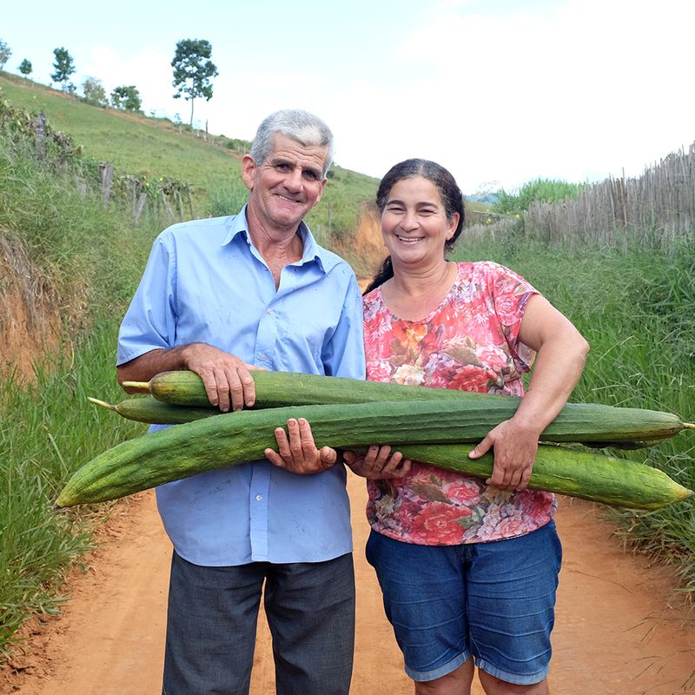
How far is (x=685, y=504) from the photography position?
14.1 ft

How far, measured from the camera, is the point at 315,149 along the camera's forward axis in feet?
8.38

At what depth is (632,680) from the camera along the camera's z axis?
339cm

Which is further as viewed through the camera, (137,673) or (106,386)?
(106,386)

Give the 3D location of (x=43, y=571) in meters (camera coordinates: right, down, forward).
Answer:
(-1.71, 1.25, 4.02)

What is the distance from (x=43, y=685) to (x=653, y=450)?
3.82 meters

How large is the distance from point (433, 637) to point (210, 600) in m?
0.81

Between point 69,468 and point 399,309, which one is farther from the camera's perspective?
point 69,468

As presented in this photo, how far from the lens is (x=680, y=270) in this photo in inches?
254

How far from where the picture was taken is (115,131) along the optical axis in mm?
52094

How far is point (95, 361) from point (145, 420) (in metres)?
4.35

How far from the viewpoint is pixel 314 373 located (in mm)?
2557

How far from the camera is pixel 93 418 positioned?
5715 mm

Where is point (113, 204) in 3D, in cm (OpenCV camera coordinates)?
(-357, -218, 1091)

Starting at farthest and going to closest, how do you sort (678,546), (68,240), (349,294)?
1. (68,240)
2. (678,546)
3. (349,294)

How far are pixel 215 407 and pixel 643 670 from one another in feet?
8.35

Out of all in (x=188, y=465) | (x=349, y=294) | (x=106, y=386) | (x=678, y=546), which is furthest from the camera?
(x=106, y=386)

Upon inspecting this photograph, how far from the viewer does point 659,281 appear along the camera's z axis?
21.8 feet

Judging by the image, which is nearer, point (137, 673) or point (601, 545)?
point (137, 673)

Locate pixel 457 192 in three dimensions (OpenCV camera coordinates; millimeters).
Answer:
(426, -601, 2773)

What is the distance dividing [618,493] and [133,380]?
66.6 inches

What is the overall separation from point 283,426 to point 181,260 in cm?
71

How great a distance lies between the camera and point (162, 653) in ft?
12.4
